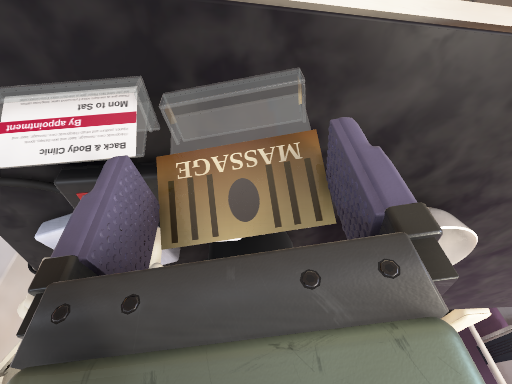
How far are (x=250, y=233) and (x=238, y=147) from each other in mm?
47

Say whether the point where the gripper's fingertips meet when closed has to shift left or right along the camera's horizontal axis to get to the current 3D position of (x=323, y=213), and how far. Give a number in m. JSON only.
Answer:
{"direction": "right", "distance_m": 0.044}

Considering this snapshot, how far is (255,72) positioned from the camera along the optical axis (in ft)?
0.61

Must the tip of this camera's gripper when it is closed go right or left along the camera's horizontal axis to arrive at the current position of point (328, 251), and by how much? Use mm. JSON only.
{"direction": "right", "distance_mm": 28}

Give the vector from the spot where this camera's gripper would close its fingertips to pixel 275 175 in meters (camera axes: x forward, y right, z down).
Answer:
(0.009, 0.020, 0.003)

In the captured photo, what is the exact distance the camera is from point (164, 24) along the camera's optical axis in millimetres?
160

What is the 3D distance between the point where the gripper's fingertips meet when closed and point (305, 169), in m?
0.04

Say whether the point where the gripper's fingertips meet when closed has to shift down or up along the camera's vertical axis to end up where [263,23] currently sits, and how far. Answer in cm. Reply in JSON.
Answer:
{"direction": "up", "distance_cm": 9.1}

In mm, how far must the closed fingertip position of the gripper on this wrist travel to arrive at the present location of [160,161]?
47

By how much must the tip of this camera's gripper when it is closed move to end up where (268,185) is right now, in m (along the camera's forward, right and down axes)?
(0.008, 0.017, 0.008)

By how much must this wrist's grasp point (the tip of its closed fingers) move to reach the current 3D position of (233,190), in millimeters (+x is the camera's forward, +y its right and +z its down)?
(10, -2, 11)

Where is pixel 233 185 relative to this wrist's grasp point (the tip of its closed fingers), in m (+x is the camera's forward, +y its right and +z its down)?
(0.010, -0.002, 0.008)

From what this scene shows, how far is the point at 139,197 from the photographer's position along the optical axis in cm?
12.3

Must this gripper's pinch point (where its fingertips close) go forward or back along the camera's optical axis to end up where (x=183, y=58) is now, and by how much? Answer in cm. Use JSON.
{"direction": "forward", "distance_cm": 4.4}

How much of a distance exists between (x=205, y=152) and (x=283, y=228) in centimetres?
5.9

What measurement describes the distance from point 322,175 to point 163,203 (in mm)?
85

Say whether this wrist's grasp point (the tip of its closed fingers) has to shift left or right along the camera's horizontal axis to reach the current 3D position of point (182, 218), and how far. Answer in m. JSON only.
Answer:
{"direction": "left", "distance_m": 0.028}

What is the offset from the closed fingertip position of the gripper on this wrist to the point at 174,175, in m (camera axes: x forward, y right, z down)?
(0.015, -0.034, 0.003)

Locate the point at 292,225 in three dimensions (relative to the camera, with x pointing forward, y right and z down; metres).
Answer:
(0.133, 0.018, 0.017)

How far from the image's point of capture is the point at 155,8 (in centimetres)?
15.4
